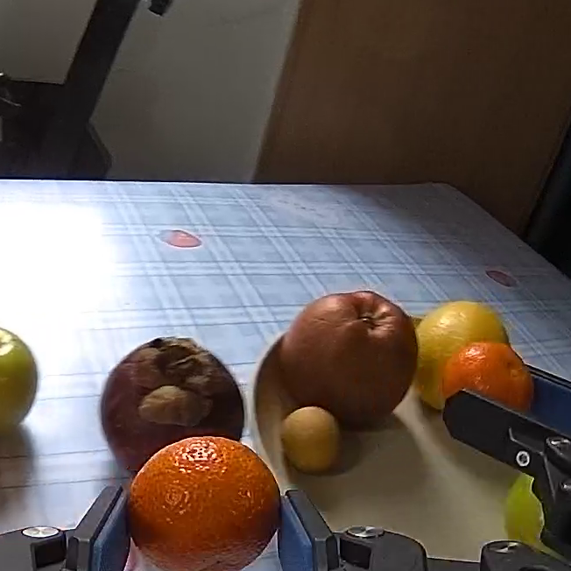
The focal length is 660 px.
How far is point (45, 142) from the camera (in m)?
1.018
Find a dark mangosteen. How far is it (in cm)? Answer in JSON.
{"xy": [172, 401], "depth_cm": 23.7}
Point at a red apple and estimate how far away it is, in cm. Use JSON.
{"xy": [350, 357], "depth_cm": 28.3}
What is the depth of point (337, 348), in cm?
28.4
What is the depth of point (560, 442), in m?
0.174
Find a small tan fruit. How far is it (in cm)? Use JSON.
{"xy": [311, 440], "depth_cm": 27.1}
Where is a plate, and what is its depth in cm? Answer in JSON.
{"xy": [425, 500], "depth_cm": 28.5}
